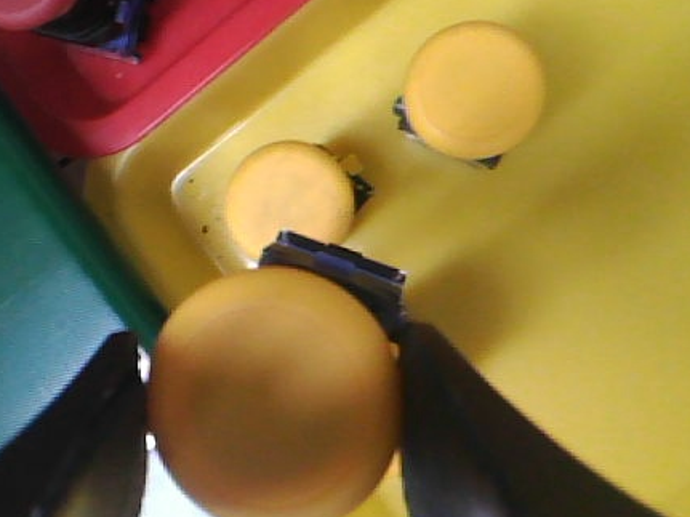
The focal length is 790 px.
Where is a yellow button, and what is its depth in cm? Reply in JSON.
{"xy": [476, 88], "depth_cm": 22.1}
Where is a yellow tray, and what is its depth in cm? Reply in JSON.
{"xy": [604, 272], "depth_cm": 28.2}
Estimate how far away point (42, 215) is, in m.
0.251
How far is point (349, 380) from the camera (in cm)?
10.4
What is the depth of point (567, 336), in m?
0.284
